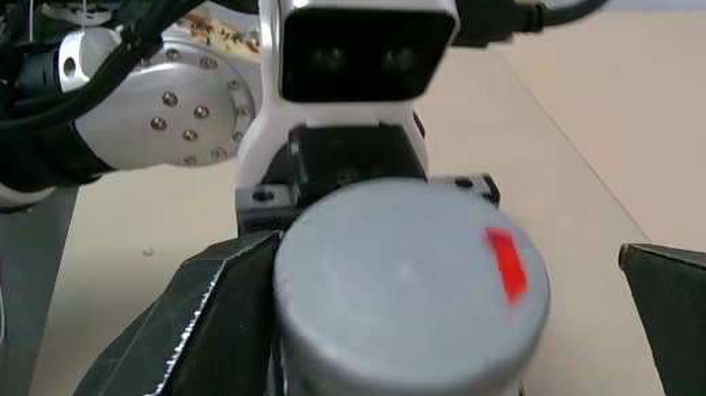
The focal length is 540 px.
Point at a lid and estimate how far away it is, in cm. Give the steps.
Pixel: (404, 286)
Opposite edges: (275, 282), (547, 307)
Apparent size = √((547 - 275)² + (307 - 282)²) = 273 px
True size ≈ 4.6 cm
Distance from the camera = focal length × true size / apparent size = 540 × 4.6 / 273 = 9.1 cm
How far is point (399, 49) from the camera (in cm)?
13.5
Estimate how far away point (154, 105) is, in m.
0.21
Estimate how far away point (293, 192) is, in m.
0.15
